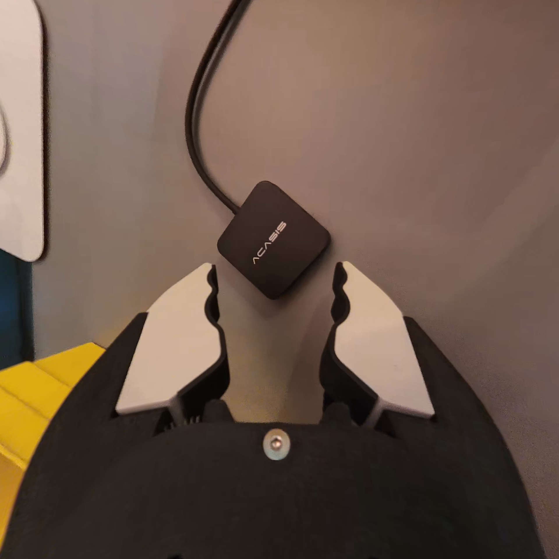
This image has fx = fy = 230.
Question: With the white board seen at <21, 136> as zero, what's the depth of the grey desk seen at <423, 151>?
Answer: -81 mm.

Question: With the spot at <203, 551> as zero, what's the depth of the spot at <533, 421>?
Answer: 107 mm.

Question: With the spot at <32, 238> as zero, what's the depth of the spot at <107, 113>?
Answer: -52 mm.

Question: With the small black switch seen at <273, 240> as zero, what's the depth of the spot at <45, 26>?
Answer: 31 mm.

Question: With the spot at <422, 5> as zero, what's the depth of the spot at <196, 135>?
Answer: 50 mm.

